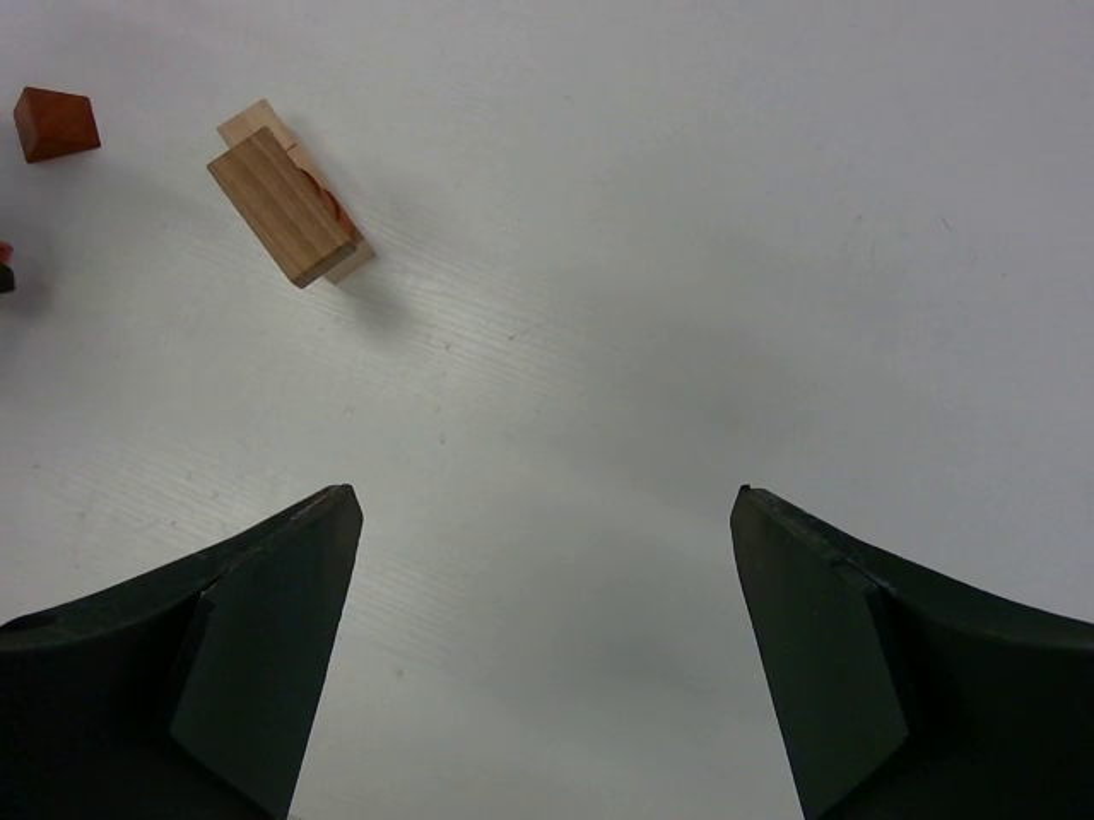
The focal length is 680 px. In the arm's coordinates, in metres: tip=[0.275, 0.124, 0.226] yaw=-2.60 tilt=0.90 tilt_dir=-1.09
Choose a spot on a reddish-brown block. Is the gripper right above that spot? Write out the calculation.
Reddish-brown block: at (55, 123)
Going straight down, the gripper lands at: (518, 463)
Gap right in the picture: about -0.244 m
Gap up in the picture: about 0.181 m
Picture right, in the arm's axes = (cos(yaw), sin(yaw)) = (cos(-2.60), sin(-2.60)) = (-0.857, -0.516)
Picture up, in the arm's axes = (-sin(yaw), cos(yaw)) = (0.516, -0.857)
Move = gap right * picture right + gap up * picture up = -0.244 * (-0.857, -0.516) + 0.181 * (0.516, -0.857) = (0.303, -0.029) m
Target = tip + move = (0.275, 0.124) + (0.303, -0.029) = (0.578, 0.095) m
Length of the move = sqrt(0.303^2 + (-0.029)^2) = 0.304 m
Lined up (within 0.02 m)? 0.304 >= 0.02, so no
